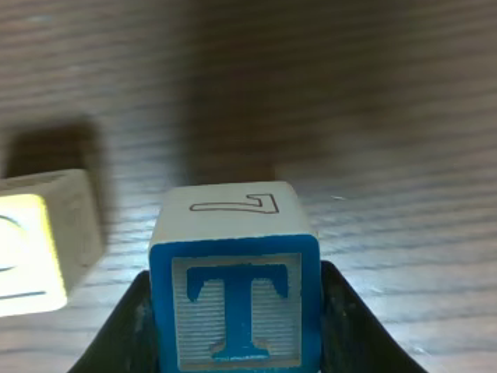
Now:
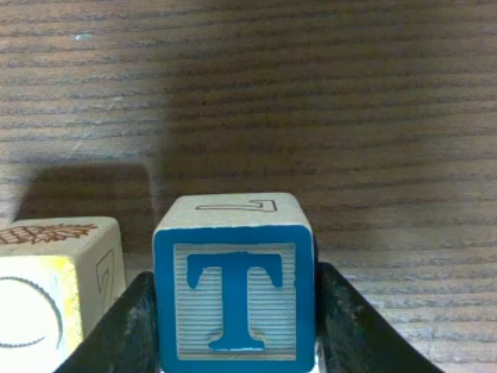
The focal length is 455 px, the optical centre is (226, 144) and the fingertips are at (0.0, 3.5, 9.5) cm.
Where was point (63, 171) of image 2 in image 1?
[40, 134]
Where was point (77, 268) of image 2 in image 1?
[45, 204]
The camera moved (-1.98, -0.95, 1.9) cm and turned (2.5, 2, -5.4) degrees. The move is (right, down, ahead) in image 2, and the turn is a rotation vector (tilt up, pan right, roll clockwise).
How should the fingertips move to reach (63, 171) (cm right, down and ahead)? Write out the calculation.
Match in image 1: (40, 134)
Lens distortion: small
Corrected for the turn = (40, 134) rotated by (-2.5, -2, 5.4) degrees = (22, 135)
Shift in x = 22 - 63 = -41 px
Pixels from centre = 22 - 226 = -204 px
Depth = (focal length * move right - pixels from centre * move ahead) / shift = (455 * (-1.98) - (-204) * 1.9) / (-41) = (-900.9 - (-387.6)) / (-41) = -513.3 / (-41) = 12.5 cm
Right of the camera = (x - centre x) * depth / focal length = (63 - 226) * 12.5 / 455 = -4.5 cm
Down from the camera = (y - centre y) * depth / focal length = (171 - 144) * 12.5 / 455 = 0.7 cm
Offset = (right, down, depth) - fingertips = (-4.5, 0.7, 12.5) - (0.0, 3.5, 9.5) = (-4.5, -2.8, 3.0) cm
Between the fingers? no
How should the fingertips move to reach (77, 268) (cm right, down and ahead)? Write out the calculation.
Match in image 1: (45, 204)
Lens distortion: small
Corrected for the turn = (45, 204) rotated by (-2.5, -2, 5.4) degrees = (19, 207)
Shift in y = 207 - 268 = -61 px
Pixels from centre = 207 - 144 = 63 px
Depth = (focal length * move down - pixels from centre * move ahead) / shift = (455 * (-0.95) - 63 * 1.9) / (-61) = (-432.25 - 119.7) / (-61) = -551.95 / (-61) = 9.0 cm
Right of the camera = (x - centre x) * depth / focal length = (77 - 226) * 9.0 / 455 = -2.9 cm
Down from the camera = (y - centre y) * depth / focal length = (268 - 144) * 9.0 / 455 = 2.5 cm
Offset = (right, down, depth) - fingertips = (-2.9, 2.5, 9.0) - (0.0, 3.5, 9.5) = (-2.9, -1.0, -0.5) cm
Between the fingers? maybe
